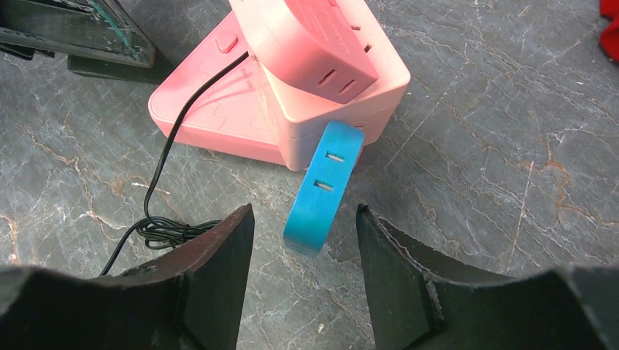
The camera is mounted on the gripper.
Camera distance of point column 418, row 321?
Estimated at 6.8cm.
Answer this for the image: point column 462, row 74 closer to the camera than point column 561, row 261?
No.
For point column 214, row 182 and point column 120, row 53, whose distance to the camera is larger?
Point column 214, row 182 is further away.
